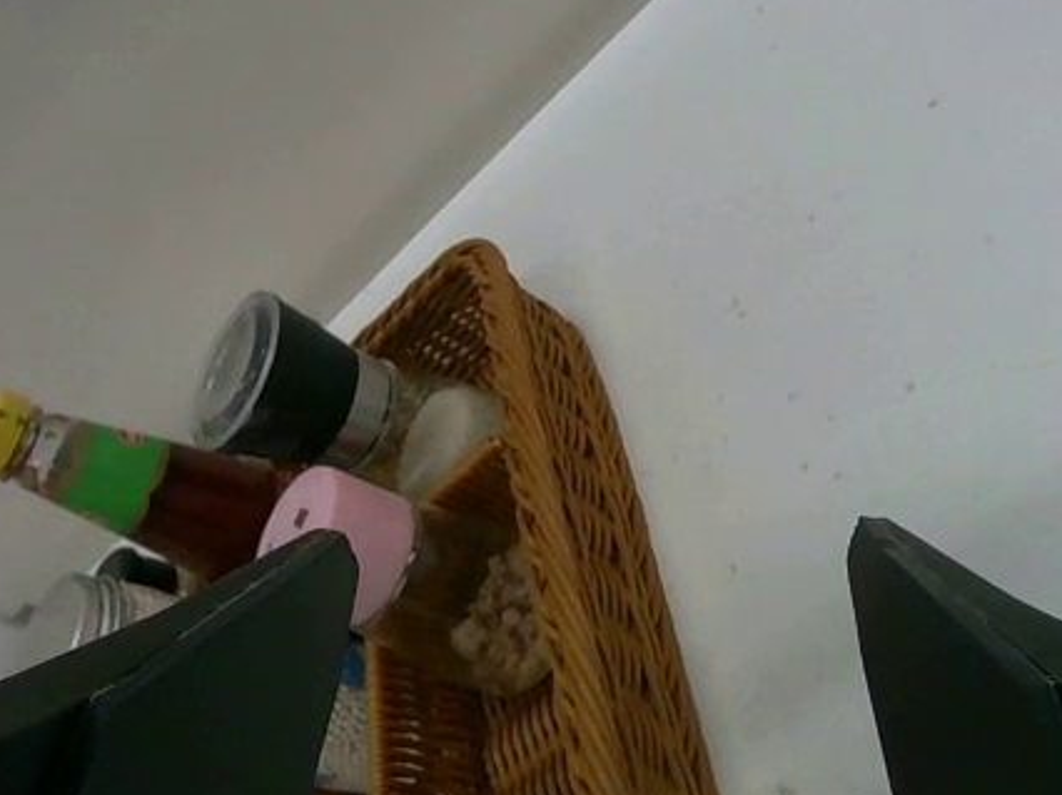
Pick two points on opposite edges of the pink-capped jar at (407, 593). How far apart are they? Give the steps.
Actual span ~ 5.0 cm
Edge pixels: (390, 646), (437, 509)
Span in the image = sqrt((437 - 390)**2 + (646 - 509)**2) = 145 px
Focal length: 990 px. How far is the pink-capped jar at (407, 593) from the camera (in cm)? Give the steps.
Depth = focal length * actual span / span in the image = 990 * 5.0 / 145 = 34.1 cm
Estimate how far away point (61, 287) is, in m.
0.655
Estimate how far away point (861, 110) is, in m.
0.391
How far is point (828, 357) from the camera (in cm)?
35.2
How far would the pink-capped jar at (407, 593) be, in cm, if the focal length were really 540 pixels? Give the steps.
Depth = focal length * actual span / span in the image = 540 * 5.0 / 145 = 18.6 cm
